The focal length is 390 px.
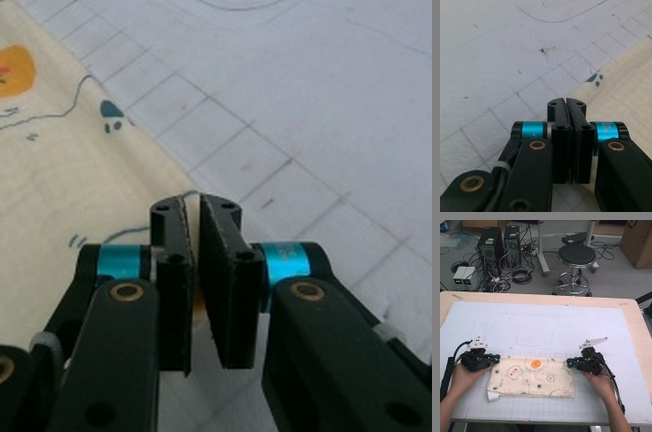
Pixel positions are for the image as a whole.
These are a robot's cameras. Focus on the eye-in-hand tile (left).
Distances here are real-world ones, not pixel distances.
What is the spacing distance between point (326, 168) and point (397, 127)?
0.026 metres

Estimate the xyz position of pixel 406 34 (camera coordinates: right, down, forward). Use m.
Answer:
(0.064, -0.063, 0.147)

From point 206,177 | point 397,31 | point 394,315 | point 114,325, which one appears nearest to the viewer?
point 114,325

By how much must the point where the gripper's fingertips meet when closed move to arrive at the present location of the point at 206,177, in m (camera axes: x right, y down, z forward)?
(0.007, -0.019, 0.015)

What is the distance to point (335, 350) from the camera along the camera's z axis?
58mm

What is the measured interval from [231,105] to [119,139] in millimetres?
41

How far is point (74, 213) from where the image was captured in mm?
126

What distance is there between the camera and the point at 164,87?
14.7 cm

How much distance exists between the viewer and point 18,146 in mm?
141

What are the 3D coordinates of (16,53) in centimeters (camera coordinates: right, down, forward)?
(-9.1, -7.5, 16.7)

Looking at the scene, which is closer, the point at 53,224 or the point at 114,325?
the point at 114,325

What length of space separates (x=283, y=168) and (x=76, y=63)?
0.327ft

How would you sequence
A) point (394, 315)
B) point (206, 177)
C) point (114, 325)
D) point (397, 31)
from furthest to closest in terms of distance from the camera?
point (397, 31) > point (206, 177) > point (394, 315) > point (114, 325)

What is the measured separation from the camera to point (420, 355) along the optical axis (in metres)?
0.100

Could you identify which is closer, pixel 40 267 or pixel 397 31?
pixel 40 267

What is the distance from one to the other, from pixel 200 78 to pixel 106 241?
0.076 metres

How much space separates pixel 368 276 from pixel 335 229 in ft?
0.049

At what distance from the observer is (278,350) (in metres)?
0.071

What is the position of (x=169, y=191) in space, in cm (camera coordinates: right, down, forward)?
(-1.5, -0.8, 12.5)

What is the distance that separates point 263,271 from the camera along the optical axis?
77mm

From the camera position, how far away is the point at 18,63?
164mm

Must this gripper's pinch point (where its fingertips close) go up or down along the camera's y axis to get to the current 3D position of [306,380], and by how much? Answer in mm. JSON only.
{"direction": "down", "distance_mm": 17}

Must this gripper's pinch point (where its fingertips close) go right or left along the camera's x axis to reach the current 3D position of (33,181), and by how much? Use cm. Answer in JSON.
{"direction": "left", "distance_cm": 5.6}

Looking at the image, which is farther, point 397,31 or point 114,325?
point 397,31

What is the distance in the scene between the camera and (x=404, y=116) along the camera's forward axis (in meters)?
0.132

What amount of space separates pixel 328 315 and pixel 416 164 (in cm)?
7.7

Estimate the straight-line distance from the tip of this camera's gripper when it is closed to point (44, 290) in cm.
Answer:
4.6
